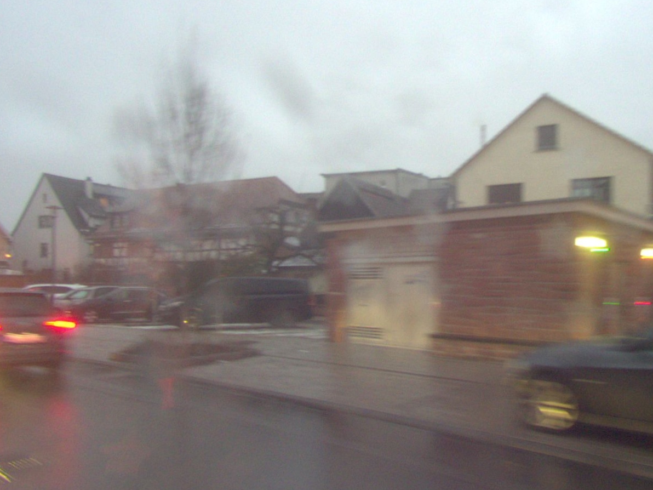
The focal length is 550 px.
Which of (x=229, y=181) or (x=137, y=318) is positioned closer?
(x=229, y=181)

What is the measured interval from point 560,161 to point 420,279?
14.7 m

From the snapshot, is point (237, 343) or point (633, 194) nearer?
point (237, 343)

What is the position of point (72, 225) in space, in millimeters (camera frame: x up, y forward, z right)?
(1845, 61903, -26390)

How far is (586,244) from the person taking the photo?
9455 mm

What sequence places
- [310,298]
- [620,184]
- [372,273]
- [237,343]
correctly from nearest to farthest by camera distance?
[372,273], [237,343], [310,298], [620,184]

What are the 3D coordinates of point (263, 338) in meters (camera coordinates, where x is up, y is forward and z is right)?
(-2.65, 16.09, -1.78)

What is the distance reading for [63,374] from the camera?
31.2ft

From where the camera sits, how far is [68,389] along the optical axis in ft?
30.7

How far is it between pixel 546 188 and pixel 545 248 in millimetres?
15407

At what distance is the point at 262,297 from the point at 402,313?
864cm

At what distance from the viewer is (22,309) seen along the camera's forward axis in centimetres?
930

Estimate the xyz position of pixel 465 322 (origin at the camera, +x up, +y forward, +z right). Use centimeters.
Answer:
(-153, 1089, 287)

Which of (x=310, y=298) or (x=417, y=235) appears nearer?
(x=417, y=235)

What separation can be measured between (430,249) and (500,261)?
1.95 metres

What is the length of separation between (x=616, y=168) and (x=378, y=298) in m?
15.0

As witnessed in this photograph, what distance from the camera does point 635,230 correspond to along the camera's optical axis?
39.6ft

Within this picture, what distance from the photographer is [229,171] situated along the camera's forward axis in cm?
1266

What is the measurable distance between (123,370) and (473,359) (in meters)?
6.92

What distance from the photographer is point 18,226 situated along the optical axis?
6586 centimetres

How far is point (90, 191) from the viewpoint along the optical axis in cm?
6685

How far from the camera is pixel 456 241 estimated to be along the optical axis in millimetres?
11167

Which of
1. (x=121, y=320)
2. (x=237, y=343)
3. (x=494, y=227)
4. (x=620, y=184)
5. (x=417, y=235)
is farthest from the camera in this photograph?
(x=121, y=320)
